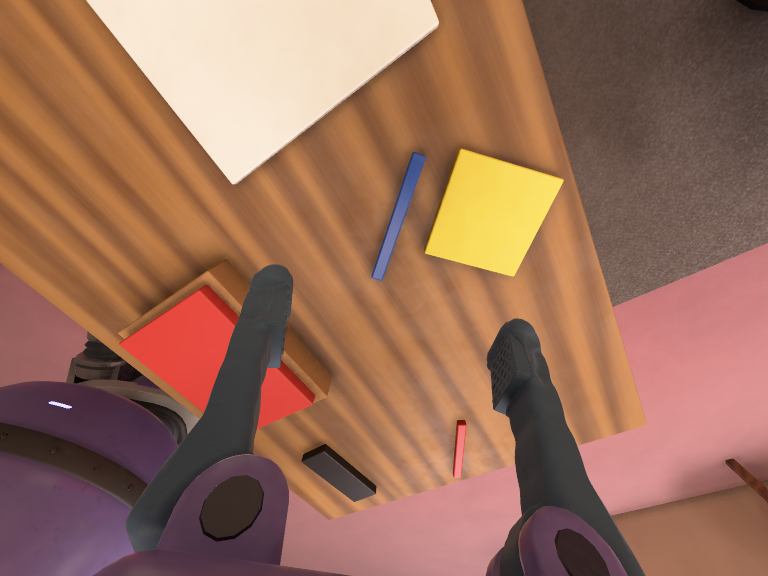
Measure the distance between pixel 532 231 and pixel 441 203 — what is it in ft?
0.309

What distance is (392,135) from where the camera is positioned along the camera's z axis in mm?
243

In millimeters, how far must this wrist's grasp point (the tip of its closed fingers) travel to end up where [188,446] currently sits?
94

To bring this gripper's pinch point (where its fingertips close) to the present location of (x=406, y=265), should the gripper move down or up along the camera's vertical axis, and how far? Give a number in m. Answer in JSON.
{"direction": "up", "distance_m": 0.039}

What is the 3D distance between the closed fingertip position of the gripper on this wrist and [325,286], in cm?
19.2

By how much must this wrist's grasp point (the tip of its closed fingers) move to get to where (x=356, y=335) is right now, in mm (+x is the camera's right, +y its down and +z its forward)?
(-40, 46, 206)

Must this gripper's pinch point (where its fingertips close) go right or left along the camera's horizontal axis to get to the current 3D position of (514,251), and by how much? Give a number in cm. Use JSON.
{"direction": "right", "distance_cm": 12.6}

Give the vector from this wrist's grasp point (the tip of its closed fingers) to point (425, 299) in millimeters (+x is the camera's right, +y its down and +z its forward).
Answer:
(42, -1, 180)

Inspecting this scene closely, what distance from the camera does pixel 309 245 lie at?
291 millimetres

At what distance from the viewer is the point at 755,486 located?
126.9cm

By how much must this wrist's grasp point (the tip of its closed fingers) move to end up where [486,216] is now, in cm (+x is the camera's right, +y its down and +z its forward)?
(9.2, -8.3, 12.5)

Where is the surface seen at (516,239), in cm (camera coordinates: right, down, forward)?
(13.1, -4.8, 26.9)

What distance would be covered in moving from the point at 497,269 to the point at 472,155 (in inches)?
4.52

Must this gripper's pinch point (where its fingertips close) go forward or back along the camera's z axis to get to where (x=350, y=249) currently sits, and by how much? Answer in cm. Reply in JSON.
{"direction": "forward", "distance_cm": 15.7}

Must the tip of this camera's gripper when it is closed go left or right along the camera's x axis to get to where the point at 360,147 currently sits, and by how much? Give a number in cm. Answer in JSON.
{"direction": "left", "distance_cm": 2.7}

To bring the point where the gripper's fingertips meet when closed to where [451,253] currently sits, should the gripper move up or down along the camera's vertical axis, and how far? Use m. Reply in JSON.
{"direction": "up", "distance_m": 0.049}

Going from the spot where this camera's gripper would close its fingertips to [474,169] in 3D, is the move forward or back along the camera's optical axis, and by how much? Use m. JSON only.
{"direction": "forward", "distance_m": 0.108}

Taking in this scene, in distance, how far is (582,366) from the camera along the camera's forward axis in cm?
35.1

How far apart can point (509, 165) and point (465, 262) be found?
0.096 m

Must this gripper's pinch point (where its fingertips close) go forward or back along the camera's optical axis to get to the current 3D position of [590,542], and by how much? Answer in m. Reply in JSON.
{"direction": "back", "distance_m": 0.081}
